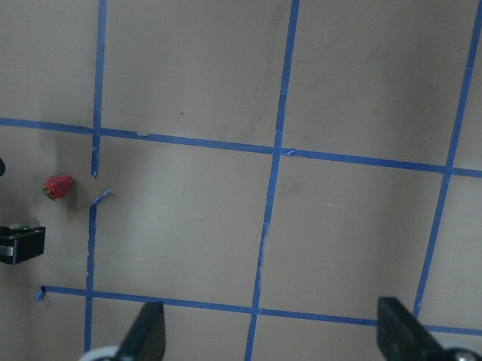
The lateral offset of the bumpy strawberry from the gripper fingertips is 25.9cm to the left.
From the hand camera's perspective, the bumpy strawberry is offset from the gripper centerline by 1.9cm up.
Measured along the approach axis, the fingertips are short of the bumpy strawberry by 29.7cm.
